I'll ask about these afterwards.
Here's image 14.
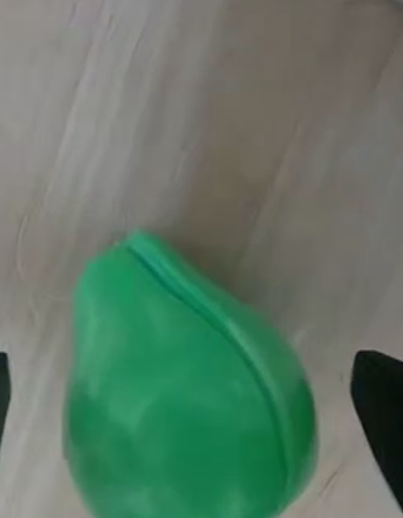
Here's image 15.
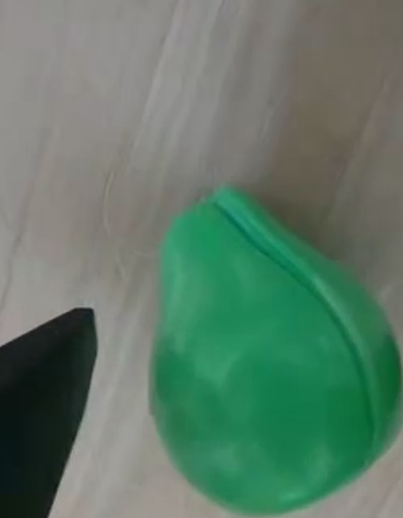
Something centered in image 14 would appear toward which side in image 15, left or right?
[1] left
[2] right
[2]
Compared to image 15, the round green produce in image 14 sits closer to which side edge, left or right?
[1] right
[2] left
[2]
